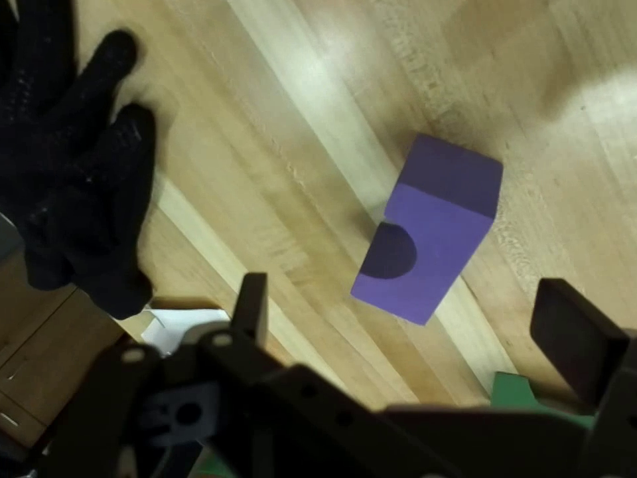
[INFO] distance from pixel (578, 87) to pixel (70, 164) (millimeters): 242
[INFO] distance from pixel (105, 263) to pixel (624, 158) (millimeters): 283
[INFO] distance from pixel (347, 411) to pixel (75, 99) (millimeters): 223
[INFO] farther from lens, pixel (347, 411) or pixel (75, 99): pixel (75, 99)
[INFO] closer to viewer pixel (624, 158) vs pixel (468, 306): pixel (624, 158)
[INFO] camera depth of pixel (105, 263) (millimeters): 308
